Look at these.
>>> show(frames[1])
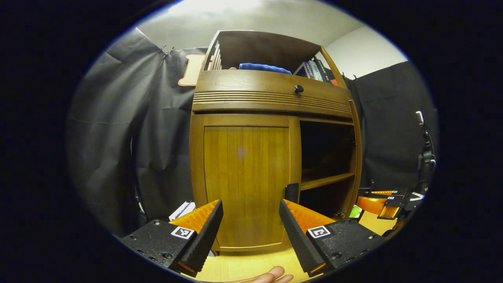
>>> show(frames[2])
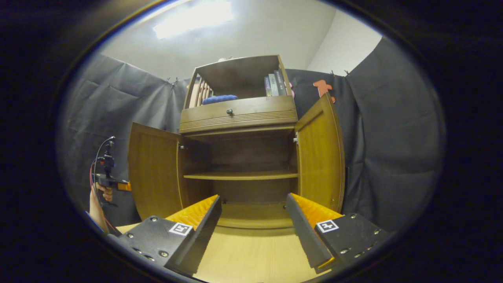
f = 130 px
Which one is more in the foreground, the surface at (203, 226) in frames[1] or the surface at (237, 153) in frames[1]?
the surface at (203, 226) in frames[1]
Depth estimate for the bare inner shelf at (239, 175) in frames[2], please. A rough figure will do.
550 mm
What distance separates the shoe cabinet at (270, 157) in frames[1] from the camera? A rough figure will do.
292 mm
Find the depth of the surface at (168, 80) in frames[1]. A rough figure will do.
564 mm
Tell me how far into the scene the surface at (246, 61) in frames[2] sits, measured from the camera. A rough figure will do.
697 mm
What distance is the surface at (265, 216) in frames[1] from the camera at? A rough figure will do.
280 mm
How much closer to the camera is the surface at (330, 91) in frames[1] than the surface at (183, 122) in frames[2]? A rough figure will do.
236 mm
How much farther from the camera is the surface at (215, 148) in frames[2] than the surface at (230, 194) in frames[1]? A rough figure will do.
643 mm
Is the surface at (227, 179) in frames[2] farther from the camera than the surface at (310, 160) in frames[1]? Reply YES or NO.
NO
